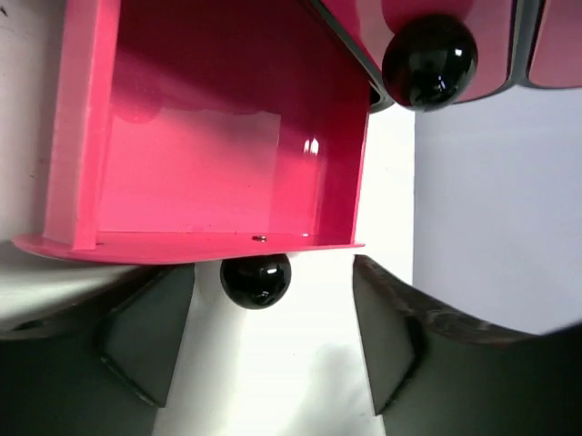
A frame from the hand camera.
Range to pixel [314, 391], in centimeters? 26.4cm, roughly.
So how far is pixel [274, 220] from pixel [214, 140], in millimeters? It's about 59mm.
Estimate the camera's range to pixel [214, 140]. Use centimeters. That's 15.3cm.
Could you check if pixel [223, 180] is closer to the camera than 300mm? Yes
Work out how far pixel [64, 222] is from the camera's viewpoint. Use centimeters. 8.0cm.
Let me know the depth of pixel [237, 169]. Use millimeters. 167mm, roughly.
